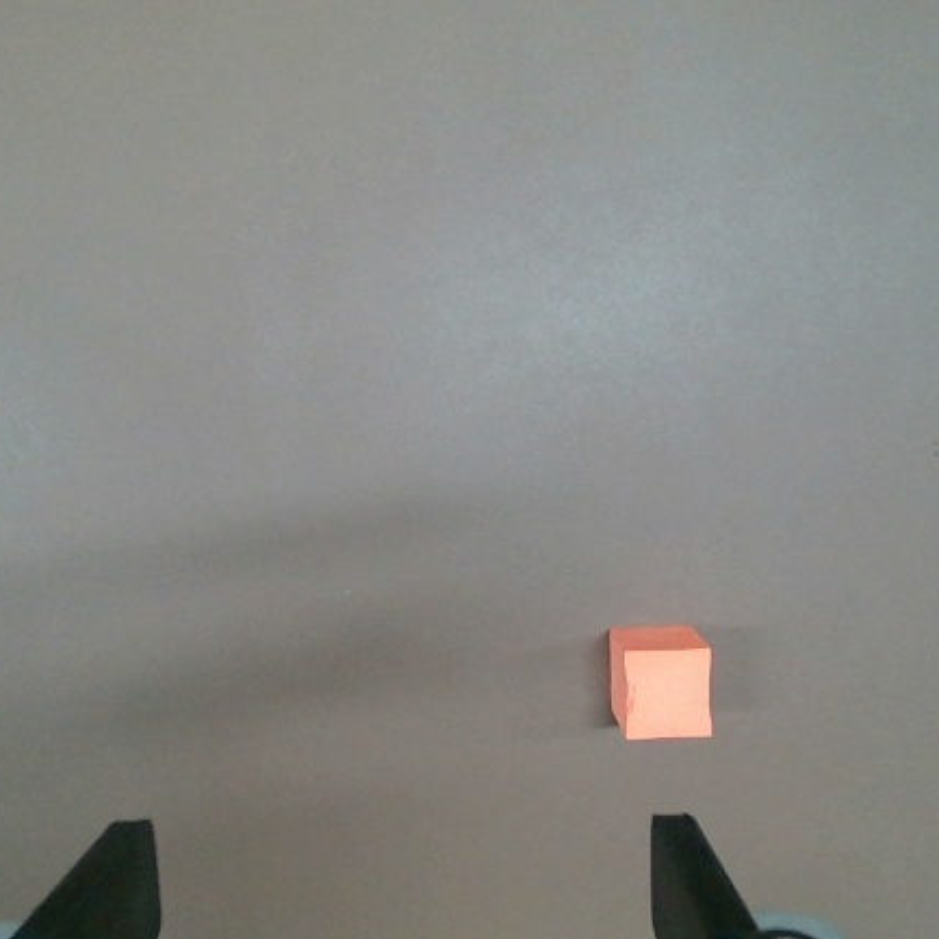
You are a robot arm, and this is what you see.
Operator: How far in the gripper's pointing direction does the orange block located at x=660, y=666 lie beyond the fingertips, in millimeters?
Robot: 393
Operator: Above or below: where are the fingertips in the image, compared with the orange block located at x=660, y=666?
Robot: below
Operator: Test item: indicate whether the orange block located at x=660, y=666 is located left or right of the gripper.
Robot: right
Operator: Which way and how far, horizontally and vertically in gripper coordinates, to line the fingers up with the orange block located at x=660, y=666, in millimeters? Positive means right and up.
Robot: [149, -83]
